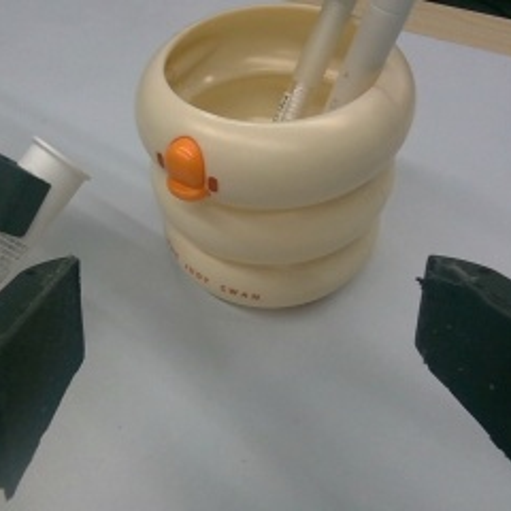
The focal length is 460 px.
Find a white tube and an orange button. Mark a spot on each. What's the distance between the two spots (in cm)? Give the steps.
White tube: at (369, 45), depth ≈ 14.6 cm
Orange button: at (184, 165), depth ≈ 14.8 cm
Difference across the image ≈ 7.0 cm
Depth difference = 14.8 − 14.6 = 0.2 cm
Straight-line distance = √(difference across the image² + depth difference²) = √(7.0² + 0.2²) = 7.0 cm
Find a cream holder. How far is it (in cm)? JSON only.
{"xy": [273, 188], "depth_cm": 14.6}
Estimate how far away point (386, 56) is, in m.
0.149
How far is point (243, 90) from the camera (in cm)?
21.9
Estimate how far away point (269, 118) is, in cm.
23.0
